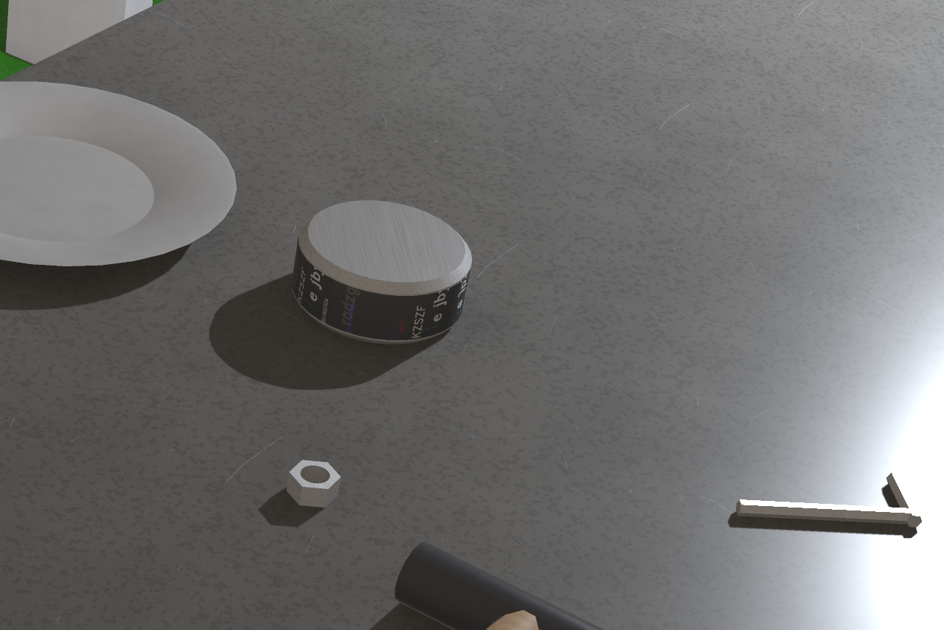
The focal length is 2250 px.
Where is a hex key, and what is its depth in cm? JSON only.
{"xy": [839, 510], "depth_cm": 100.8}
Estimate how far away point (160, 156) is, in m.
1.175
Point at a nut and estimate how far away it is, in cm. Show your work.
Position in the image: (313, 483)
Endpoints: (288, 481), (338, 486)
Size in pixels = √((338 - 288)² + (486 - 481)²) = 50 px
Real size ≈ 2.2 cm
Depth = focal length · real size / size in pixels = 2250 · 2.2 / 50 = 99.0 cm
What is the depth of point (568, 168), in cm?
126.0
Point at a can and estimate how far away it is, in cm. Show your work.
Position in the image: (381, 271)
Endpoints: (295, 255), (466, 288)
Size in pixels = √((466 - 295)² + (288 - 255)²) = 174 px
Real size ≈ 8.3 cm
Depth = focal length · real size / size in pixels = 2250 · 8.3 / 174 = 107.3 cm
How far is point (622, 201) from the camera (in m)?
1.237
